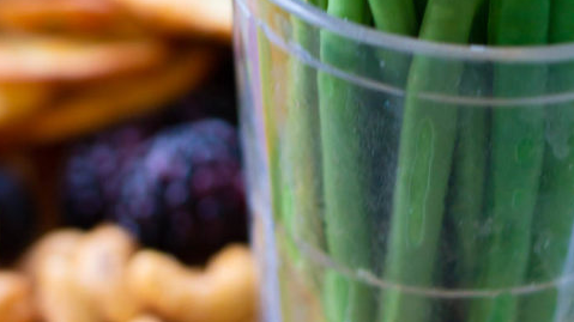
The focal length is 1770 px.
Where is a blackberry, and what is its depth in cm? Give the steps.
Pixel: (186, 190)
Edges: (161, 248), (216, 117)
Apparent size = sqrt((216 - 161)**2 + (248 - 117)**2) = 142 px
Physical size ~ 2.7 cm
Depth = focal length * physical size / apparent size = 1770 * 2.7 / 142 = 33.7 cm
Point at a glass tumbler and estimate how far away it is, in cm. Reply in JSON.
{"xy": [449, 241], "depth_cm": 26.0}
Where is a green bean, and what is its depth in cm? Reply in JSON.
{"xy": [506, 122], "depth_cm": 24.9}
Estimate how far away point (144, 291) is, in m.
0.315
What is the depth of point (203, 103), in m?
0.367
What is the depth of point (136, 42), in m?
0.372
